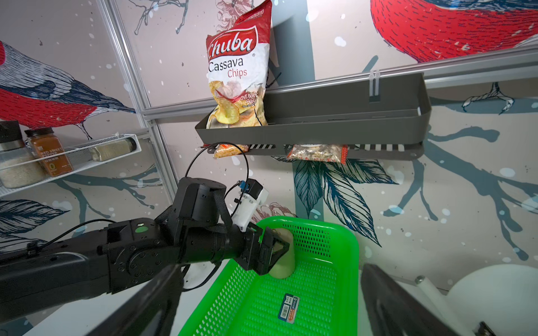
remaining fingertip advance to the green basket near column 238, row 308 (mm) = 175
required vertical TCP shift to the green basket, wrist frame (mm) = down by 355
the green basket lateral side relative to the gripper = left
